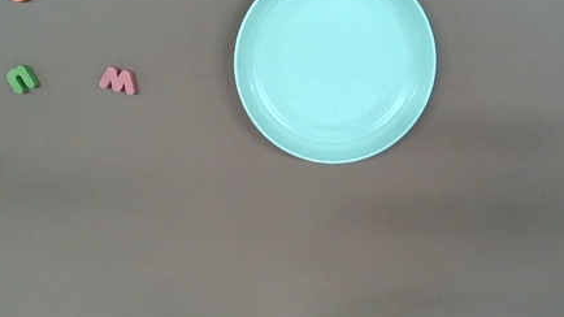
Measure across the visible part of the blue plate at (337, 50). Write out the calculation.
Actual span ≈ 19.8 cm
Edge pixels: (234, 61), (435, 61)
Span in the image = 435 − 234 = 201 px
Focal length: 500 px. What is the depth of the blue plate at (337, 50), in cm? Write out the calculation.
Depth = focal length × actual span ÷ span in the image = 500 × 19.8 ÷ 201 = 49.3 cm
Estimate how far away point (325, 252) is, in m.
0.592
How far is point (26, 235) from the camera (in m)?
0.578
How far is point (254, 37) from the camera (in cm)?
49.4
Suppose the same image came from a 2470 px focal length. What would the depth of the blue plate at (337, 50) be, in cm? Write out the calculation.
Depth = focal length × actual span ÷ span in the image = 2470 × 19.8 ÷ 201 = 243.3 cm
